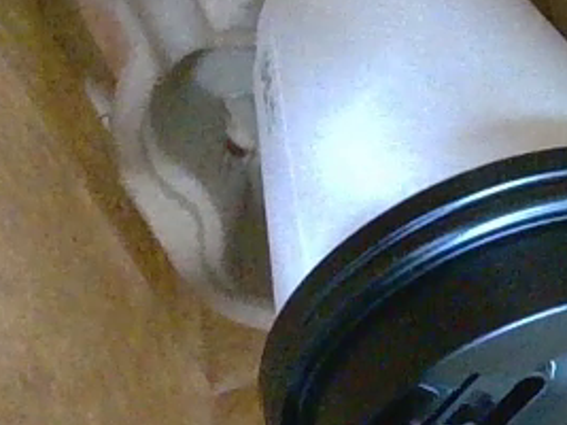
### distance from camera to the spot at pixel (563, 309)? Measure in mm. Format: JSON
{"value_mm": 117}

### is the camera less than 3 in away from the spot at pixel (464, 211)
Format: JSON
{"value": false}

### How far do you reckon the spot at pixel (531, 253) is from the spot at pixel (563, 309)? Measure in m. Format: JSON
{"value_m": 0.009}

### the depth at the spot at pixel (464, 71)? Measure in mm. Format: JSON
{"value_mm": 154}

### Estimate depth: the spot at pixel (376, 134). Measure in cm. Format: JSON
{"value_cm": 15.1}

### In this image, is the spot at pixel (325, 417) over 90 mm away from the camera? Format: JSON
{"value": true}

